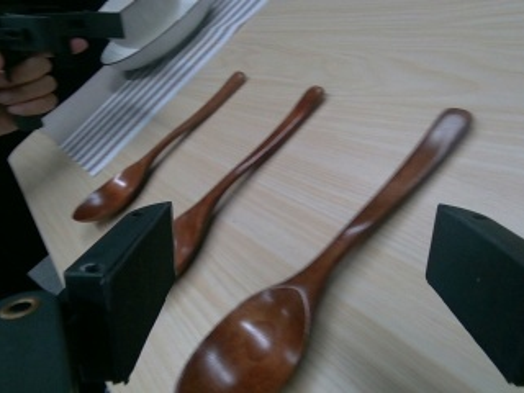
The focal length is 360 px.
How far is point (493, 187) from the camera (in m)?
0.148
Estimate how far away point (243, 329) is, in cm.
15.3
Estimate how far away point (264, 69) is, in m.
0.309
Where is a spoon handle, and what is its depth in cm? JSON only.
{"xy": [446, 133], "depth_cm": 16.9}
